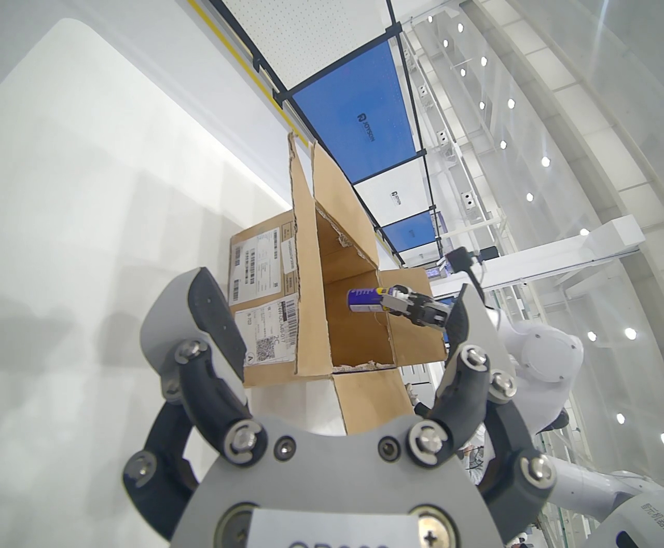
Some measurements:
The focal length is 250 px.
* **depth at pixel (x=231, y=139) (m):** 1.52
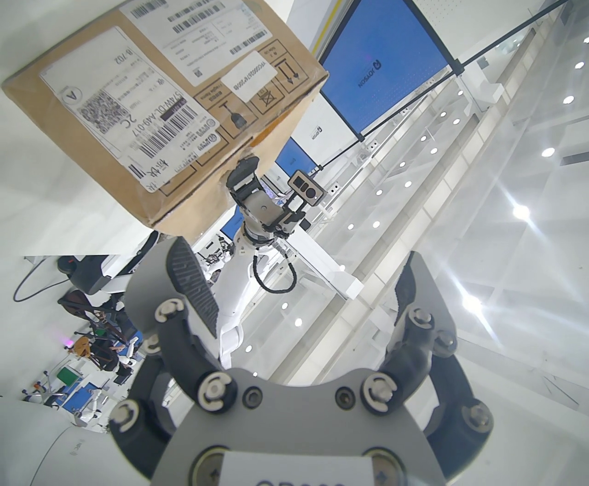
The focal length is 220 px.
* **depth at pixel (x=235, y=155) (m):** 0.21
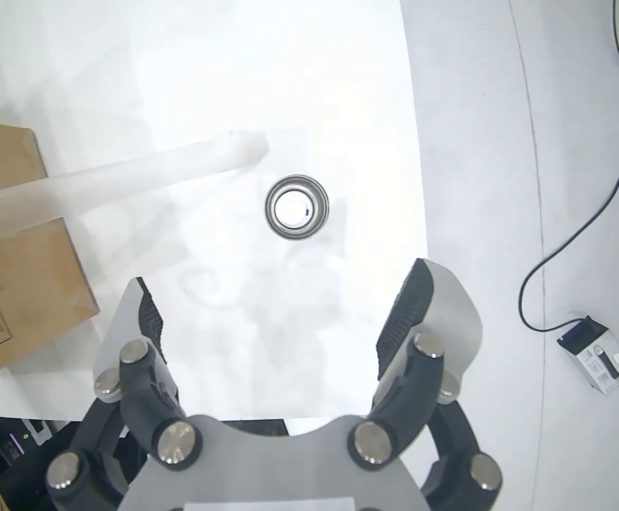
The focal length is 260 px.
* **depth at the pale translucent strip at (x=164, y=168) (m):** 0.26
